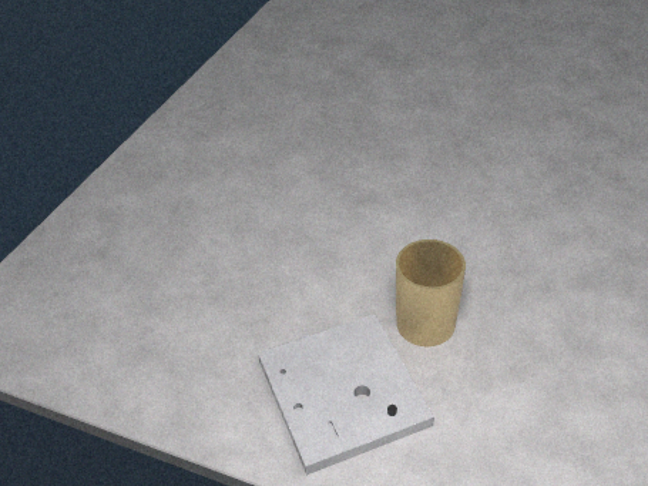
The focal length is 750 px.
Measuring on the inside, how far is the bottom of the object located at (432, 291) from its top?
about 0.11 m
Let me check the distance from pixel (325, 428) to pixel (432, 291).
about 0.20 m
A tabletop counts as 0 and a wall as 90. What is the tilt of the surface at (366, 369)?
about 0°
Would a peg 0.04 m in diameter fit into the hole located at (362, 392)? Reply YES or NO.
NO
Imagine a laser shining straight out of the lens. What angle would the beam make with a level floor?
about 44°
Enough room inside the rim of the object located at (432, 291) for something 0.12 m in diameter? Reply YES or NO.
NO
